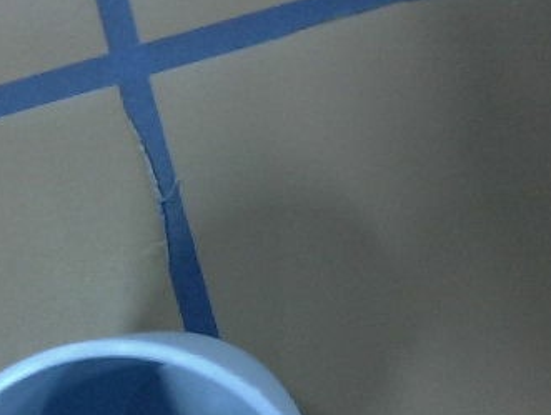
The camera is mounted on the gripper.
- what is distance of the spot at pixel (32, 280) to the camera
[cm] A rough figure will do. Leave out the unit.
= 24
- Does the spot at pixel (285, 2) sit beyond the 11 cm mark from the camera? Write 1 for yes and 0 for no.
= 1
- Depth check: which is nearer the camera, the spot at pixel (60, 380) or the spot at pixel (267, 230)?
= spot at pixel (60, 380)
